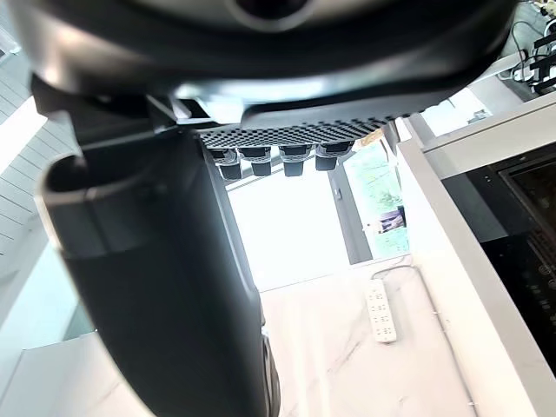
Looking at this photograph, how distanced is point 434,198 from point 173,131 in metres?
0.58

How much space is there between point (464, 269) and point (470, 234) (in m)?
0.06

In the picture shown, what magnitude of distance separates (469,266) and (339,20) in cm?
52.0

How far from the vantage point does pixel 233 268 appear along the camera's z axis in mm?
62

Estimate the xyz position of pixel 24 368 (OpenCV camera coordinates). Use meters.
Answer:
(-1.292, 0.779, 1.261)

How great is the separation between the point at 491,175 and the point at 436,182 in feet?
0.41

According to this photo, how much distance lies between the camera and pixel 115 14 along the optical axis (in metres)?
0.04

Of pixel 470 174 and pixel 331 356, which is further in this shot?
pixel 331 356

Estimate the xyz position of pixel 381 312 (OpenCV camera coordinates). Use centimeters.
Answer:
(35.3, 35.6, 93.6)

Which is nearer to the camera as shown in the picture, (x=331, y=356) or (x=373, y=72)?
(x=373, y=72)

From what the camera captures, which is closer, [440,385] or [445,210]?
[445,210]

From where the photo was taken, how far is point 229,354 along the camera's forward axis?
0.06m

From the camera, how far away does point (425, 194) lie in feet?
1.80

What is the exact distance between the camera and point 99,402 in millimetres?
990

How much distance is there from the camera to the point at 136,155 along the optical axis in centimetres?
4.6

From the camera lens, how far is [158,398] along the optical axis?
0.180ft

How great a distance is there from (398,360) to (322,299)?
33.3 centimetres

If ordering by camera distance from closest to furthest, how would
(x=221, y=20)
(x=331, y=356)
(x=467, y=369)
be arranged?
1. (x=221, y=20)
2. (x=467, y=369)
3. (x=331, y=356)

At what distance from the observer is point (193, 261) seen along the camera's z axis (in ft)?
0.17

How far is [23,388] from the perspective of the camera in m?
1.19

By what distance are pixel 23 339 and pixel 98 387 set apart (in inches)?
21.77

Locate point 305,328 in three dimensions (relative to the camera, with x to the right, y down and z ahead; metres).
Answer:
(0.088, 0.460, 1.037)

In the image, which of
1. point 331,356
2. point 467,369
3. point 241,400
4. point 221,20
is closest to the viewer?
point 221,20
